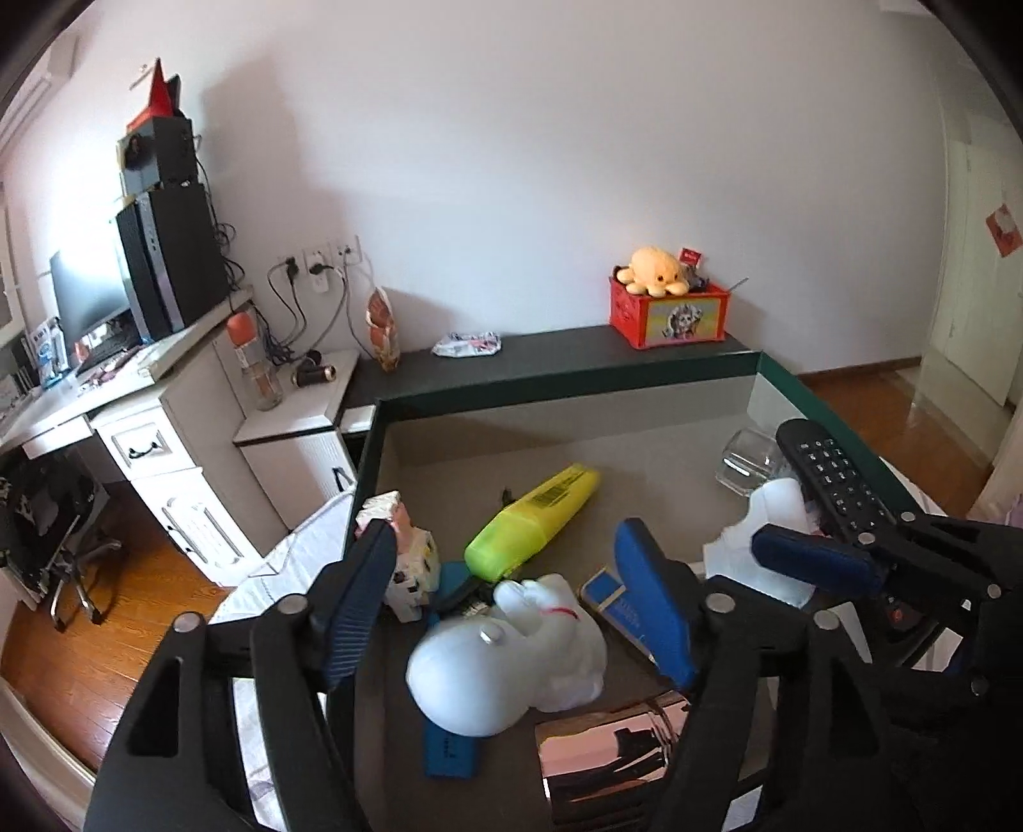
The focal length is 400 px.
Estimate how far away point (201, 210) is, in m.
0.710
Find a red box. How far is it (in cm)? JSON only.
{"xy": [648, 322], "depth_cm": 100.8}
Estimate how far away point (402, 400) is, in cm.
23.3
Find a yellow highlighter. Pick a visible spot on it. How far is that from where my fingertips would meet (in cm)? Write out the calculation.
Where the fingertips would meet: at (501, 524), depth ≈ 13.1 cm
Yellow highlighter: at (527, 524), depth ≈ 17.1 cm
Forward = object depth − fingertip depth = 17.1 − 13.1 = 4.0 cm
Right of the fingertips ≈ 1.2 cm
Down from the fingertips ≈ 1.1 cm
Total distance = √(forward² + right² + down²) = √(4.0² + 1.2² + 1.1²) = 4.3 cm
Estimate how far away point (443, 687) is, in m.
0.095
